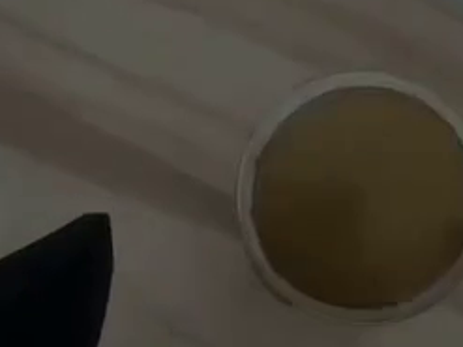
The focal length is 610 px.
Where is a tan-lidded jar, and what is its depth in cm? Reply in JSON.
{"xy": [362, 194], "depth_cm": 13.8}
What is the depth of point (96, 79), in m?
0.261
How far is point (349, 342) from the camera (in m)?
0.240
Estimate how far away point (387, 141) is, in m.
0.138
